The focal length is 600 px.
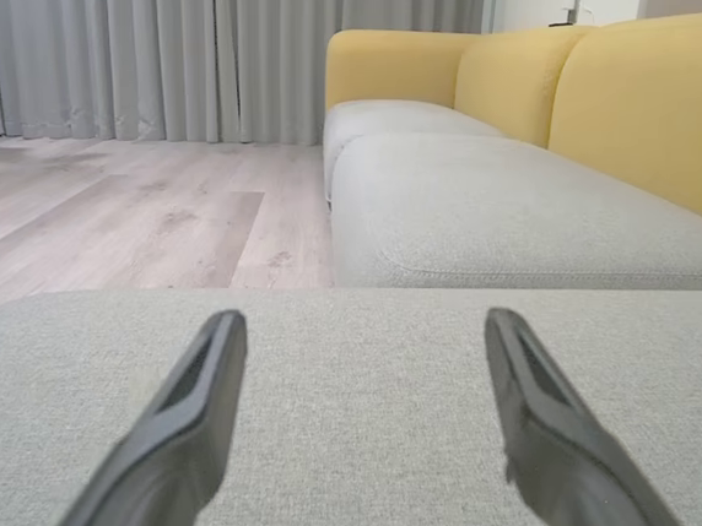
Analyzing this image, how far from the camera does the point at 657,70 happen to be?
1.17 meters

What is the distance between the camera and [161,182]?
102.22 inches

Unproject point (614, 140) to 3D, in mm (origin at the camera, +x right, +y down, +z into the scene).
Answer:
(585, -273, 1321)

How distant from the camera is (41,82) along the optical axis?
3571 millimetres

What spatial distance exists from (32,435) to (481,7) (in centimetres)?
379.2

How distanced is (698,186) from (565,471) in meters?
1.09

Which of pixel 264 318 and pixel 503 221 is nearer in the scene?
pixel 264 318

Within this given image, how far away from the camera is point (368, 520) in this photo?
24.6 centimetres

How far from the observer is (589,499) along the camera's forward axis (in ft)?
0.26

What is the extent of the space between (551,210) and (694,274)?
19.8 cm

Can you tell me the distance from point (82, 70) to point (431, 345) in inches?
148.00

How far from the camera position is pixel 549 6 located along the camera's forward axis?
251.8 cm

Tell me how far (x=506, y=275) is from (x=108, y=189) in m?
2.16

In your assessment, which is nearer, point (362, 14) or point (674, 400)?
point (674, 400)

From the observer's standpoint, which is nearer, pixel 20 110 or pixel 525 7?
pixel 525 7

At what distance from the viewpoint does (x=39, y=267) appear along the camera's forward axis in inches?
62.75

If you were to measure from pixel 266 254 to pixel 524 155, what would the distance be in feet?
2.60

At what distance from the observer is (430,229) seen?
2.509ft

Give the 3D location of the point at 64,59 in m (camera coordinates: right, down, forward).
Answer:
(-1.673, -1.190, 3.539)

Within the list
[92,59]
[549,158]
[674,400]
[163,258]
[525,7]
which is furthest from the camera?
[92,59]

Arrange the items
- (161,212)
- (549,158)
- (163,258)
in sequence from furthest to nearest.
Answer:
1. (161,212)
2. (163,258)
3. (549,158)

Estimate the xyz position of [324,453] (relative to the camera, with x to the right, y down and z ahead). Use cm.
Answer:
(-1.3, 9.2, 28.6)

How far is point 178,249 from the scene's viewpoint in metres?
1.77
